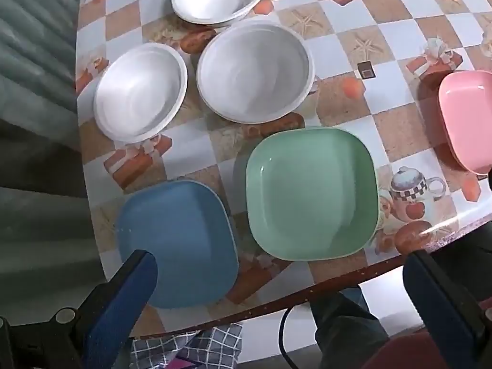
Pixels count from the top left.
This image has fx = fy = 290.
left or right: which way does the pink plate located at (x=480, y=118) go to reach the green plate located at (x=311, y=180)? -> Left
Is the green plate located at (x=311, y=180) narrower than 32 centimeters or not? -> Yep
What camera-frame translation would place the green plate located at (x=311, y=180) exactly where the white bowl located at (x=256, y=73) is (left/right, up/down, forward/back)? Give it in cm. -> Left 6.4 centimeters / up 13.0 centimeters / forward 2.0 centimeters
With the green plate located at (x=311, y=180) as the fixed target, is the pink plate located at (x=480, y=118) moved down or up in the image? -> Down
